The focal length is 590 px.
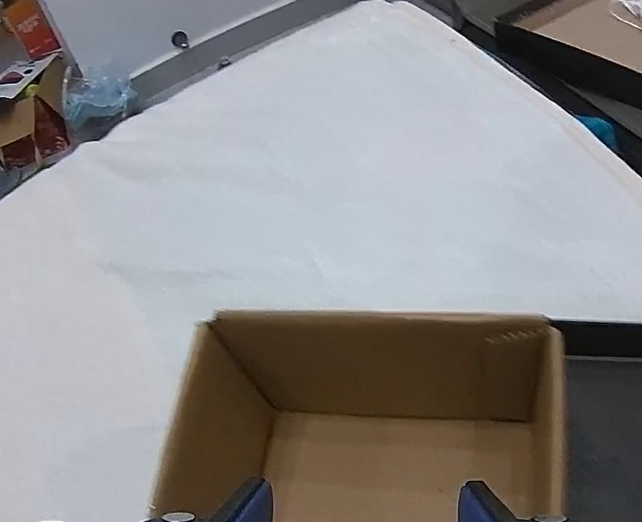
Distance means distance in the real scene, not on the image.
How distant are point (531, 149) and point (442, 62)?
136 millimetres

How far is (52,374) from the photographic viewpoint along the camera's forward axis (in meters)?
0.385

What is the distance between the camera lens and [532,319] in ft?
0.687

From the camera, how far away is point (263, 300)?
0.376 m

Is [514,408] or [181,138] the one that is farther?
[181,138]

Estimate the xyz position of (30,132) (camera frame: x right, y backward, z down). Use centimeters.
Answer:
(-68.6, -127.1, -32.3)

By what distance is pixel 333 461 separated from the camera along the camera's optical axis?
0.285 metres

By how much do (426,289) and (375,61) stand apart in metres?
0.254

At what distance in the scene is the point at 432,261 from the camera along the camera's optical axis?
36.1cm

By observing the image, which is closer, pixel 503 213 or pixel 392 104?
pixel 503 213

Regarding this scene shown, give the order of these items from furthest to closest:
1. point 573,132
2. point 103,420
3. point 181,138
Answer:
point 181,138 > point 573,132 > point 103,420

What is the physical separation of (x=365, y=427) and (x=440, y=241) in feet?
0.442

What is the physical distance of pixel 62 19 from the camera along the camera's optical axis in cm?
122.7

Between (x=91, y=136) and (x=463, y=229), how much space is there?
1.152 meters

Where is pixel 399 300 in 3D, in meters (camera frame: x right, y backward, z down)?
(0.047, -0.350, 0.023)

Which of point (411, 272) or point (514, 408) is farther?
point (411, 272)

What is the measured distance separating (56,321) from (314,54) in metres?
0.330

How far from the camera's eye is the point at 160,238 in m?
0.439

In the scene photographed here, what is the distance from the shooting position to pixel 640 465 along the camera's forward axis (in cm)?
24.9

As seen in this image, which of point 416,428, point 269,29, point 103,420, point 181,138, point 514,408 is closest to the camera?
point 514,408

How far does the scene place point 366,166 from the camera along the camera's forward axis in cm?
42.9

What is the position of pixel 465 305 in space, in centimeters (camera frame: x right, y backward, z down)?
(8.3, -33.6, 2.5)

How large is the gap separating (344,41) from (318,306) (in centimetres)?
30.3
